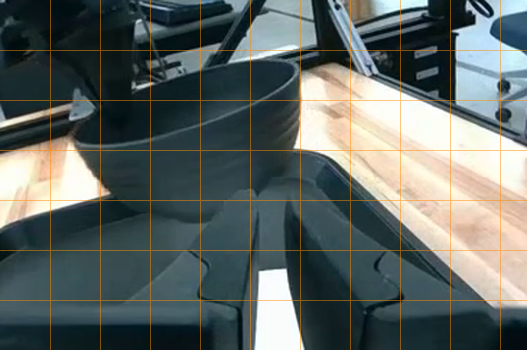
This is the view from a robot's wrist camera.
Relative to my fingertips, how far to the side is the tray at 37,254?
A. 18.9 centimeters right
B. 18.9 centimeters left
B. 18.9 centimeters left
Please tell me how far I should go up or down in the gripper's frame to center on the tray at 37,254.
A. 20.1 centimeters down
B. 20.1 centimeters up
A. 20.1 centimeters down
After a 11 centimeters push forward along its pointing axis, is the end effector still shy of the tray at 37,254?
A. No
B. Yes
B. Yes
